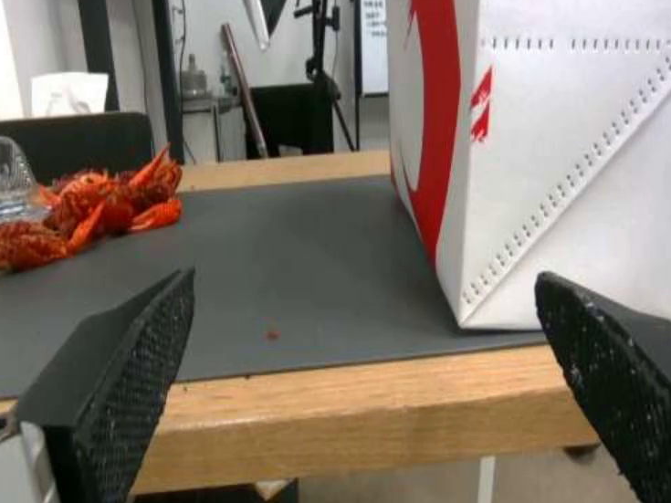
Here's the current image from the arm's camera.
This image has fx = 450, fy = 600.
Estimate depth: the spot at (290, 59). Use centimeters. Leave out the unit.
270.7

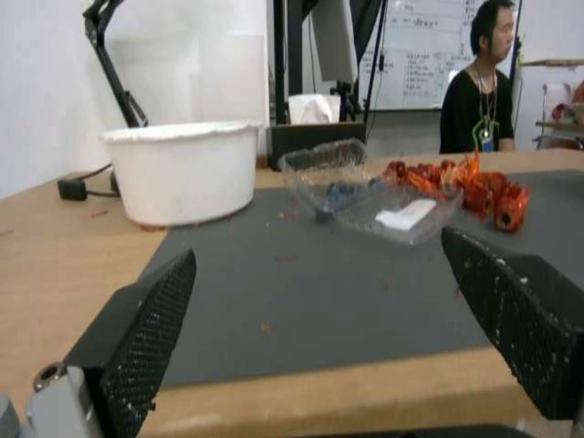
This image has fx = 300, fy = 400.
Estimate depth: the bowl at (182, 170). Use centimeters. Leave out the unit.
36.3

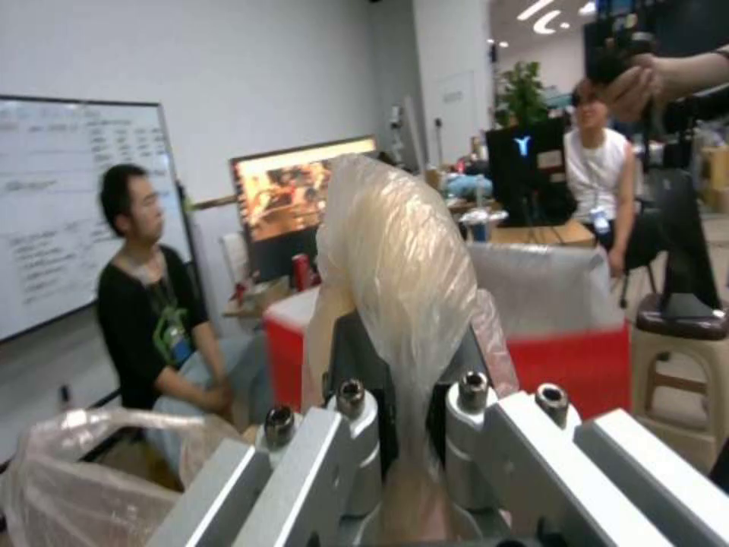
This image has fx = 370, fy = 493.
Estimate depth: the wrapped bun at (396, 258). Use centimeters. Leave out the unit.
10.8

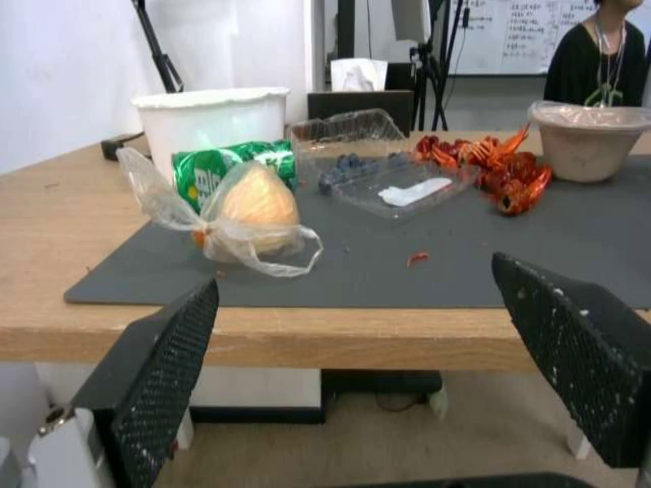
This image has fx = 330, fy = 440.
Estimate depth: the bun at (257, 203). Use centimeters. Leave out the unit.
29.4

